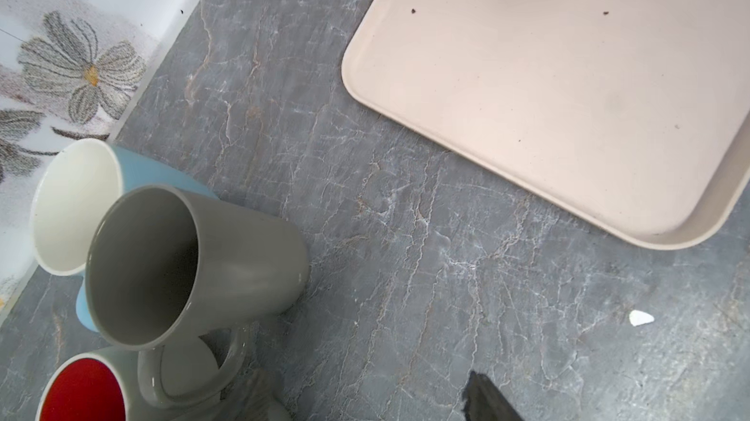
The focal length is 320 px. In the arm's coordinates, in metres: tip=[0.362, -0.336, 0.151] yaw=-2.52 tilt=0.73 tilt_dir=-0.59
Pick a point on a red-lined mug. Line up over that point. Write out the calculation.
Red-lined mug: at (96, 413)
Where the gripper would land: (428, 322)
Error right in the image ≈ -0.235 m
Error up in the image ≈ -0.059 m
Image right, in the arm's axes = (cos(yaw), sin(yaw)) = (cos(-2.52), sin(-2.52)) = (-0.813, -0.582)
Image up, in the arm's axes = (-sin(yaw), cos(yaw)) = (0.582, -0.813)
Move = error right · image right + error up · image up = -0.235 · (-0.813, -0.582) + (-0.059) · (0.582, -0.813) = (0.157, 0.185) m
Goal = tip + move = (0.362, -0.336) + (0.157, 0.185) = (0.519, -0.151) m
Length of the move = √(0.157² + 0.185²) = 0.243 m
Already lined up (within 0.02 m)? 0.243 ≥ 0.02, so no
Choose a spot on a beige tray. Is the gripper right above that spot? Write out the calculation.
Beige tray: at (607, 67)
Where the gripper would land: (428, 322)
Error right in the image ≈ 0.129 m
Error up in the image ≈ 0.159 m
Image right, in the arm's axes = (cos(yaw), sin(yaw)) = (cos(-2.52), sin(-2.52)) = (-0.813, -0.582)
Image up, in the arm's axes = (-sin(yaw), cos(yaw)) = (0.582, -0.813)
Move = error right · image right + error up · image up = 0.129 · (-0.813, -0.582) + 0.159 · (0.582, -0.813) = (-0.012, -0.204) m
Goal = tip + move = (0.362, -0.336) + (-0.012, -0.204) = (0.350, -0.540) m
Length of the move = √((-0.012)² + (-0.204)²) = 0.204 m
Lined up (within 0.02 m)? 0.204 ≥ 0.02, so no
